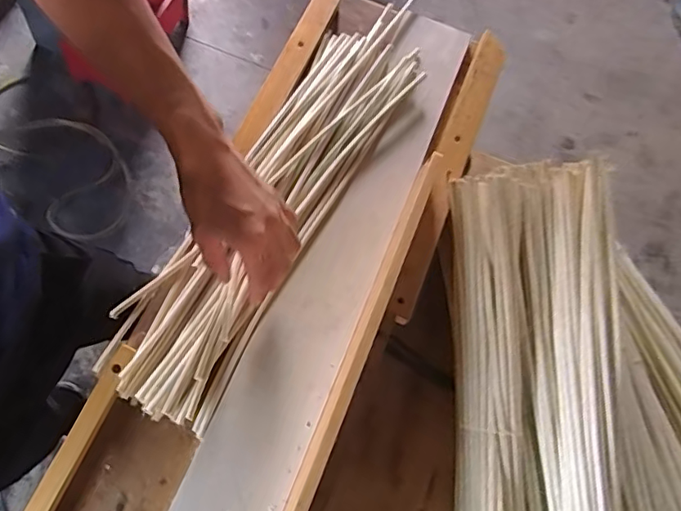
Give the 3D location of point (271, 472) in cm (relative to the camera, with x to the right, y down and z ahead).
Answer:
(-7.0, 20.7, 54.2)

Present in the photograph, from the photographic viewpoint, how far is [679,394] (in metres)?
0.747

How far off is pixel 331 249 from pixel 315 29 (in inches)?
11.77

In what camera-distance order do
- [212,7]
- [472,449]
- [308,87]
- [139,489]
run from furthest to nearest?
[212,7] → [308,87] → [472,449] → [139,489]

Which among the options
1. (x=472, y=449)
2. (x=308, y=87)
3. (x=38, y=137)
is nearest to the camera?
(x=472, y=449)

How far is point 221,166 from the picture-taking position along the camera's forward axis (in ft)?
1.559

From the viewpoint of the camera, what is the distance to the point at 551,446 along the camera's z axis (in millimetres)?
623

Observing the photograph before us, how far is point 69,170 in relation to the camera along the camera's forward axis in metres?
1.531

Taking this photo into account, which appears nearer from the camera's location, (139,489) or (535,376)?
(139,489)

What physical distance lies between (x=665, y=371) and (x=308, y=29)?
0.601 meters

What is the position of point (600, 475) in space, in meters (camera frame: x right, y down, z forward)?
(0.246, 0.214, 0.610)

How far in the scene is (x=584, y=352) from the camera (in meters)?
0.633

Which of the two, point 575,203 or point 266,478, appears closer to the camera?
point 266,478

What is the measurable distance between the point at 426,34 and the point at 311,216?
31.2cm

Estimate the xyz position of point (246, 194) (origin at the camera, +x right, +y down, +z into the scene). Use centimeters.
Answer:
(-8.5, -5.4, 48.4)

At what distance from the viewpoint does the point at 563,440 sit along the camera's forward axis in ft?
2.039

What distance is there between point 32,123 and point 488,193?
1321 millimetres

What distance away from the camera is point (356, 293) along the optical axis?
24.43 inches

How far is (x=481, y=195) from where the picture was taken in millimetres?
667

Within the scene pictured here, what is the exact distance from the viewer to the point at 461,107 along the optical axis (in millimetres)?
739

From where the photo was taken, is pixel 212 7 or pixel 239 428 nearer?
pixel 239 428

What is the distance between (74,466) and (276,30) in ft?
5.187

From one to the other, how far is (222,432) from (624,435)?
45.0 centimetres
